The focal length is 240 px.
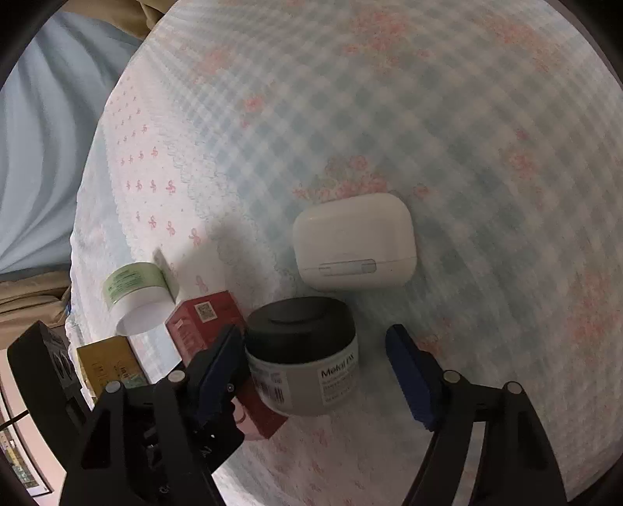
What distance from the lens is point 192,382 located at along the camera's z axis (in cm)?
7.0

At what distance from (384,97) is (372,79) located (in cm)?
1.4

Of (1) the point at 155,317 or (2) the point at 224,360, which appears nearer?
(2) the point at 224,360

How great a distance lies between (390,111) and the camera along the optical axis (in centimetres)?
9.6

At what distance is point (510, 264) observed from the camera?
8.0 cm

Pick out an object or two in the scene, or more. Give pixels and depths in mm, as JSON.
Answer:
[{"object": "white case", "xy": [354, 241], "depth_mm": 100}, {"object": "black-lidded jar", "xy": [304, 354], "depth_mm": 90}]

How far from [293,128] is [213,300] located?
118 millimetres

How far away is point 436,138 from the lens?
8.9cm

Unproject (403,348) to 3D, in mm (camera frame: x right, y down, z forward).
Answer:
(39, 35, 91)

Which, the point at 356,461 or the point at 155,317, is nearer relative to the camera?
the point at 356,461

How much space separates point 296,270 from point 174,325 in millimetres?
93

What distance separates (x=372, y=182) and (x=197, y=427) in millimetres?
123

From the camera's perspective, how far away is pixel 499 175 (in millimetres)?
77

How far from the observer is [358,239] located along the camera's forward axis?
0.100m

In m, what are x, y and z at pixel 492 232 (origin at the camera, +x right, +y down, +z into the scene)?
(0.080, -0.014, 0.083)

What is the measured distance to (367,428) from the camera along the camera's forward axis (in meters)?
0.123

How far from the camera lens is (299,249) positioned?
0.377ft

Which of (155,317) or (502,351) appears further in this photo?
(155,317)
